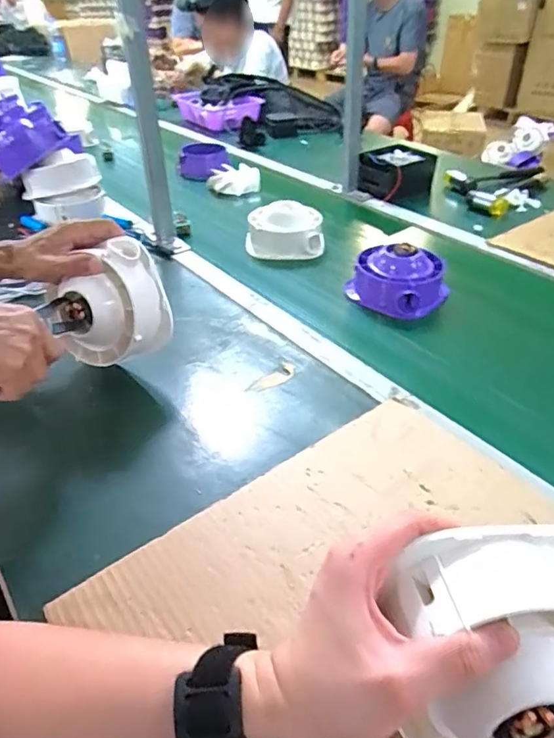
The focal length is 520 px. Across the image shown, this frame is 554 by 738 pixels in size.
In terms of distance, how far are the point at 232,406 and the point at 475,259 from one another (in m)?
0.535

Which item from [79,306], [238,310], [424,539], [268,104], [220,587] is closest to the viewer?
[424,539]

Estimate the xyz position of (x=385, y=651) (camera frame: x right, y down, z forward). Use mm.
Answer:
(53, 138, 254)

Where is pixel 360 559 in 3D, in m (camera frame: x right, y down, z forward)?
(0.045, 0.102, 0.279)

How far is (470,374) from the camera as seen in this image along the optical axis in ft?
2.171

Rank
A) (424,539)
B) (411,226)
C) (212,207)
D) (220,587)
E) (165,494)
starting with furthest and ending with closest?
(212,207) → (411,226) → (165,494) → (220,587) → (424,539)

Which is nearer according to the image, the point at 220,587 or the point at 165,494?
the point at 220,587

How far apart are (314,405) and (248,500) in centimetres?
15.3

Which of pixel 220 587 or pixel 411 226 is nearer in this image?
pixel 220 587

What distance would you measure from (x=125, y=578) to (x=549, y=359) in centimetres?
56.9

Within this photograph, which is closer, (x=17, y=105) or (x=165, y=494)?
(x=165, y=494)

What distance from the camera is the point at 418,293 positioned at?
0.755m

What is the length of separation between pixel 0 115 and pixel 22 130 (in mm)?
121

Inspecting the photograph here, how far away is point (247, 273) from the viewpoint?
94.0cm

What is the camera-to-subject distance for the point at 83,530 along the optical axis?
45.4 centimetres

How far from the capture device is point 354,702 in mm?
247

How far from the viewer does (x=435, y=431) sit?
546 millimetres

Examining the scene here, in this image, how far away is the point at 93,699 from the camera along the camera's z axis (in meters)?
0.288

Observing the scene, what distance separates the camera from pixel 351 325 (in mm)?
785

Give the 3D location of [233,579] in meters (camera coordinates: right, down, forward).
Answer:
(-0.034, 0.166, 0.410)

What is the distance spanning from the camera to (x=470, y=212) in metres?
1.095

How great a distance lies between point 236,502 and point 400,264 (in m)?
0.462

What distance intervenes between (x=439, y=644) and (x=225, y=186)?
3.650 ft
